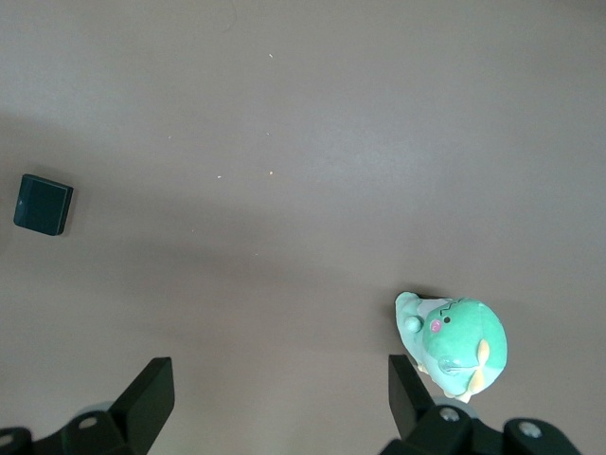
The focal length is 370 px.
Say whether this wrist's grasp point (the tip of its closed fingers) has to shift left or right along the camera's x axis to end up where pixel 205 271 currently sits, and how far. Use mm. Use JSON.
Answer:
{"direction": "left", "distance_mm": 154}

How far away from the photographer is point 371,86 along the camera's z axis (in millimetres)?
572

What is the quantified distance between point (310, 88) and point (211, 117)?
0.161 meters

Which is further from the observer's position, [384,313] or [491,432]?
[384,313]

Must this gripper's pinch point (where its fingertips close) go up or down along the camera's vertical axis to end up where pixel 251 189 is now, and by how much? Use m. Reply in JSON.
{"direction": "up", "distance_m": 0.124}

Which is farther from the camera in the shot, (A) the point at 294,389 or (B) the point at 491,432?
(A) the point at 294,389

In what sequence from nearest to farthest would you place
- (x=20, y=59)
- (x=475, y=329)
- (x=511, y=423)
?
(x=511, y=423) → (x=475, y=329) → (x=20, y=59)

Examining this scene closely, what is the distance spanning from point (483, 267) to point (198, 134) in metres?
0.517

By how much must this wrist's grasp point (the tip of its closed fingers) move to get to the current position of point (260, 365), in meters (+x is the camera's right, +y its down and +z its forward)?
(-0.066, 0.176, 0.468)

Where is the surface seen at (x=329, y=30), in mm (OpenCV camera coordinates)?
(36, -305, 560)

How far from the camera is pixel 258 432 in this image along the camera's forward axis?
650 millimetres

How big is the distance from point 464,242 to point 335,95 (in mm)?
318

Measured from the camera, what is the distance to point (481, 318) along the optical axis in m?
0.451

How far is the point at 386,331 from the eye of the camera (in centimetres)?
62.5

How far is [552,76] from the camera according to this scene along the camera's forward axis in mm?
571

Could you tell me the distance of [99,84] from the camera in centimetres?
57.0

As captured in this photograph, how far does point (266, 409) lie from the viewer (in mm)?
644

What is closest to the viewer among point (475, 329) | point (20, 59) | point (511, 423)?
point (511, 423)

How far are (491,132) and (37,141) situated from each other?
72.7cm

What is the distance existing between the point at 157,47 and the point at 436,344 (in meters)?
0.591

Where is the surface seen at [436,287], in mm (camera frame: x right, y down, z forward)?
(221, 99, 616)

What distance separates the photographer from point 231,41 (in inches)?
22.13

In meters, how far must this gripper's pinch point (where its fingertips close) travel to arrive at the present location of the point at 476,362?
0.366

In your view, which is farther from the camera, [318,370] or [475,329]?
[318,370]

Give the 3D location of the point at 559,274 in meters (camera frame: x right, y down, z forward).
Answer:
(0.430, 0.077, 0.615)

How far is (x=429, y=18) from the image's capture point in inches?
21.97

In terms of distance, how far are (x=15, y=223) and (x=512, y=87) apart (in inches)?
32.32
